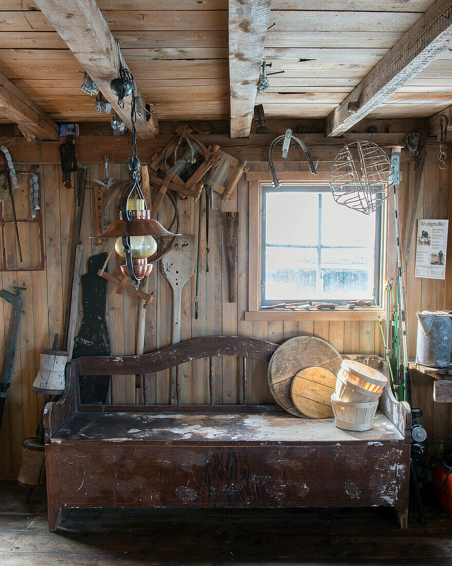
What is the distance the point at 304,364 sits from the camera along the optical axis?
3125mm

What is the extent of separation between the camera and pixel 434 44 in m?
1.65

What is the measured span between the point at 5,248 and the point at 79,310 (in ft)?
2.44

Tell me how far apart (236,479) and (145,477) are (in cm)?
57

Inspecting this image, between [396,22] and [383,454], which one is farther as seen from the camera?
[383,454]

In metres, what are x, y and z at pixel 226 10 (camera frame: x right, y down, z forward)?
(0.00, -1.09, 1.67)

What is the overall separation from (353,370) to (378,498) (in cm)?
81

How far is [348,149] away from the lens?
118 inches

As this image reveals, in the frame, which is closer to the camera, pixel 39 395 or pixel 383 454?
pixel 383 454

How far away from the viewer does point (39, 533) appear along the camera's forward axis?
2.66 m

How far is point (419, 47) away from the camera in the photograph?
172cm

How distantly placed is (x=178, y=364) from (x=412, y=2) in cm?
253

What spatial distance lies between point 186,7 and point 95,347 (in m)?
2.38

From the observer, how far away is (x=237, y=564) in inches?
93.0

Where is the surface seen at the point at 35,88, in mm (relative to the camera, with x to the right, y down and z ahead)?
(-1149, -1172, 2506)

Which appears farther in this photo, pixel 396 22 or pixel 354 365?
pixel 354 365

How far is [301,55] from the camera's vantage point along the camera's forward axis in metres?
2.07

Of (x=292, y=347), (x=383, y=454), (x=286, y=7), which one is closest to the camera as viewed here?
(x=286, y=7)

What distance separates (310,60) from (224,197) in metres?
1.17

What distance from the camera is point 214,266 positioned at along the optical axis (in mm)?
3197

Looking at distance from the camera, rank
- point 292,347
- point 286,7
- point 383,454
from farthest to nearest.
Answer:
point 292,347
point 383,454
point 286,7

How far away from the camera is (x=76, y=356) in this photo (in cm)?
322

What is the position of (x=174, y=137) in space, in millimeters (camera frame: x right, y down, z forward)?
(-383, -1072, 3070)
